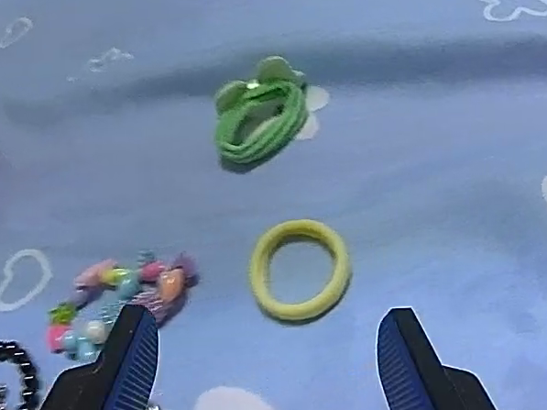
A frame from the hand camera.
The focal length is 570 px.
To grasp the green scrunchie at x=258, y=117, the gripper must open about 4.9 cm.
The distance from the camera to the green scrunchie at x=258, y=117 is 25.6 cm.
